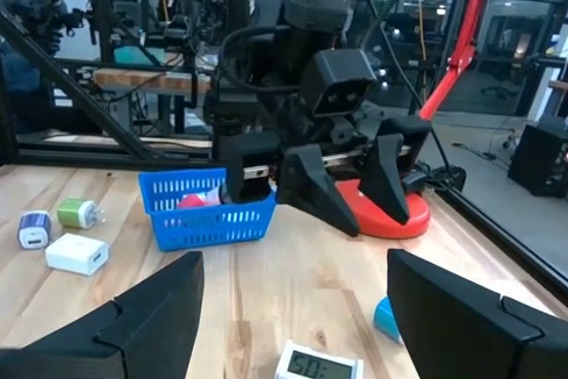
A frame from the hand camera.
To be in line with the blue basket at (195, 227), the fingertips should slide 9.0cm left.
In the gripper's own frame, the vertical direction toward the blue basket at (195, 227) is down.
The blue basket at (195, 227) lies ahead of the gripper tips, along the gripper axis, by 28.6cm.
